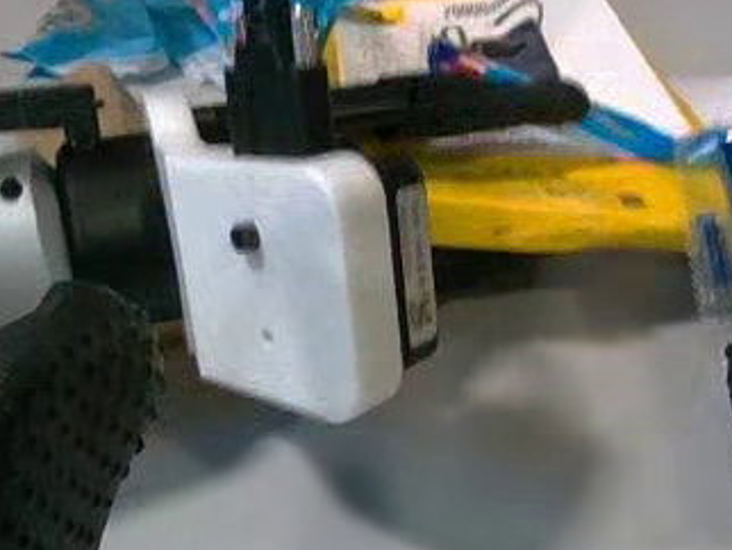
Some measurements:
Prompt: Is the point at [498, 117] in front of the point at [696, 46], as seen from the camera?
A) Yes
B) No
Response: A) Yes

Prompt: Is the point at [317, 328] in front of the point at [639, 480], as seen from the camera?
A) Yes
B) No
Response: A) Yes

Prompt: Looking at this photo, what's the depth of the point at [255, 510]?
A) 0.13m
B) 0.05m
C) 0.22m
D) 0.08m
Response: C) 0.22m

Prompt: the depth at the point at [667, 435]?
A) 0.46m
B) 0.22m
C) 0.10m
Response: B) 0.22m

